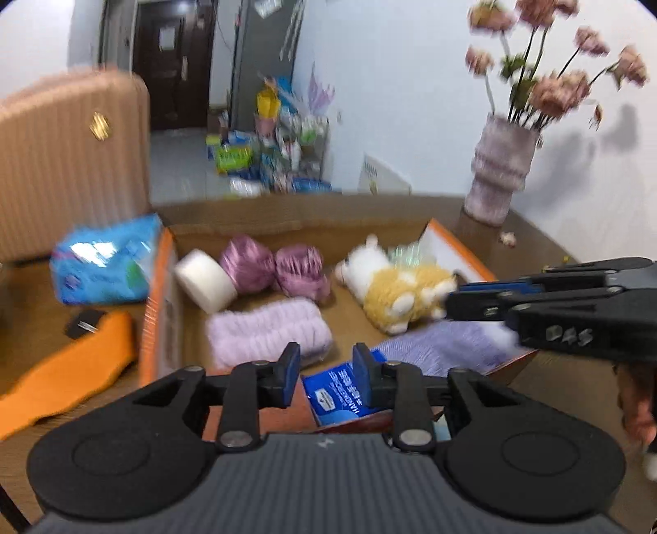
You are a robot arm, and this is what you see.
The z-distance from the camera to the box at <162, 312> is 22 centimeters.
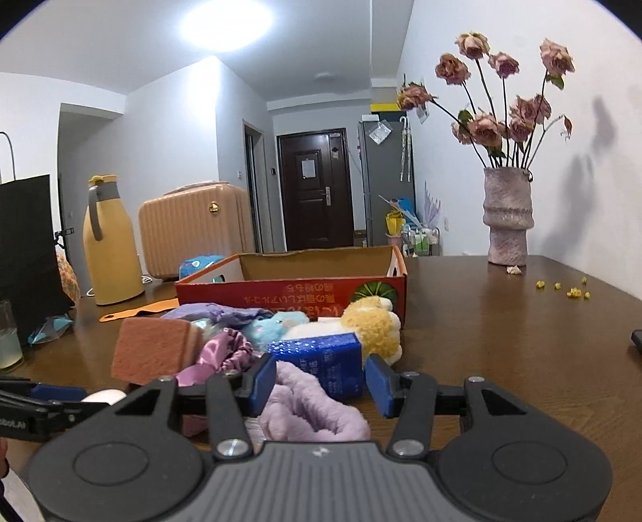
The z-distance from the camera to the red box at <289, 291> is 37 centimeters.
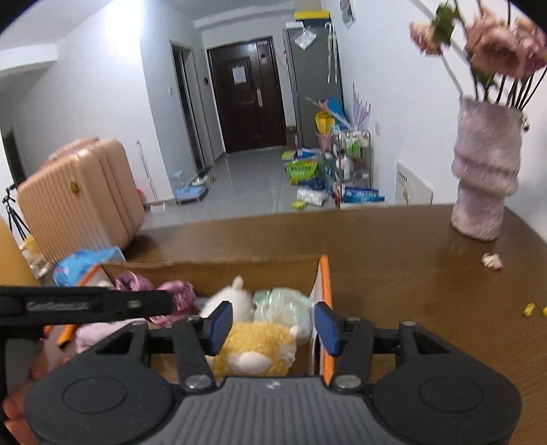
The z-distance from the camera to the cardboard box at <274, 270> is 28 centimeters.
